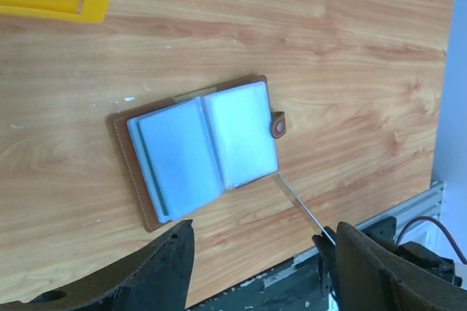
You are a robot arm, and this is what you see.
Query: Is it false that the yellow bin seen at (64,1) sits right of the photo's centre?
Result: yes
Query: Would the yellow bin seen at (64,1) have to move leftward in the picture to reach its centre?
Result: no
